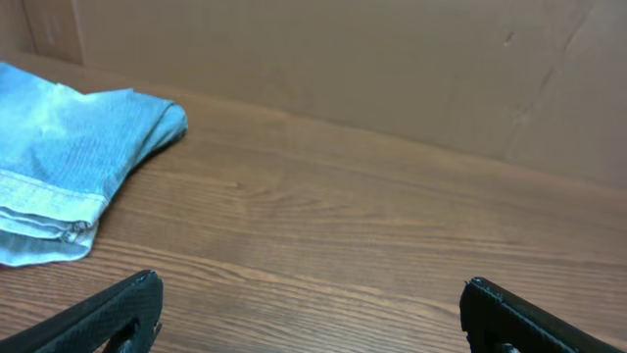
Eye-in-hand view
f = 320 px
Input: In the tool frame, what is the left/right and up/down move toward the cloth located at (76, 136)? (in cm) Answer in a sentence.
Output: It's 24.0 centimetres to the left and 3.1 centimetres down in the gripper's frame.
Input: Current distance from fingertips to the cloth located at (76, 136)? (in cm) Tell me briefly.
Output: roughly 33.6 centimetres
